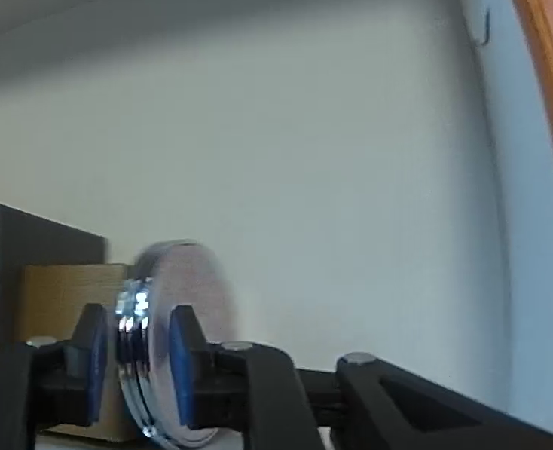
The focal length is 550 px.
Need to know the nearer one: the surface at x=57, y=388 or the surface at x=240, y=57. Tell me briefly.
Pretty sure it's the surface at x=57, y=388.

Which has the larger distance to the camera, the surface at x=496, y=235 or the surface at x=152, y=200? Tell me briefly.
It's the surface at x=152, y=200.

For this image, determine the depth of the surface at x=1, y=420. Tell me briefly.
The depth is 0.067 meters.

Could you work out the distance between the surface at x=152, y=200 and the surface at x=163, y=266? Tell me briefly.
Roughly 0.088 meters.

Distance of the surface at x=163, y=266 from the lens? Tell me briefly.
It's 0.162 meters away.

